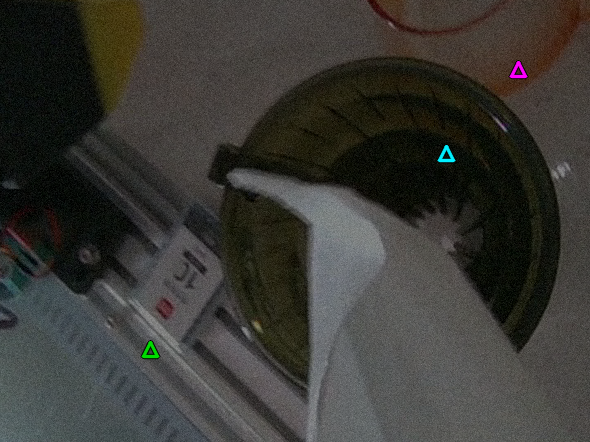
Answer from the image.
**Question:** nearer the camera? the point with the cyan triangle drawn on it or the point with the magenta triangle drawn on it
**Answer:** the point with the cyan triangle drawn on it

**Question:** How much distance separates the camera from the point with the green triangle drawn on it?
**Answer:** approx. 445mm

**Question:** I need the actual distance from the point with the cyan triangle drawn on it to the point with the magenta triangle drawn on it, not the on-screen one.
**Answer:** approx. 153mm

